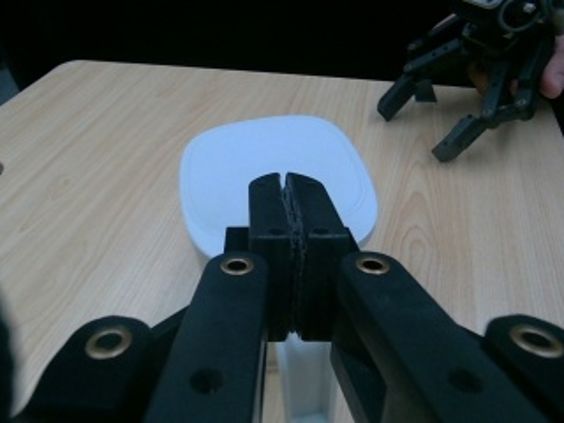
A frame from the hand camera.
Query: So which is further, pixel [175, 99] or the handle at [302, 374]?
Result: pixel [175, 99]
Query: Which of pixel [141, 66] and pixel [16, 293] is at the greater distance from the camera?
Result: pixel [141, 66]
Query: How far away from the viewer does pixel [399, 170] sit? I need it in millimeters. Roughly is fine.
Result: roughly 331 mm
Query: distance from camera to pixel [522, 184]? I need it in millimeters. Roughly is fine.
Result: roughly 313 mm
Query: Tell me which of pixel [30, 104] and pixel [298, 217] is more distant from the lens.
Result: pixel [30, 104]
Query: Between the handle at [302, 374] and pixel [298, 217], how far is it? I need it in millimeters. Roughly is fine.
Result: roughly 64 mm
Query: distance from pixel [30, 104] to pixel [16, 293]? I need it in millimeters. Roughly is fine.
Result: roughly 290 mm
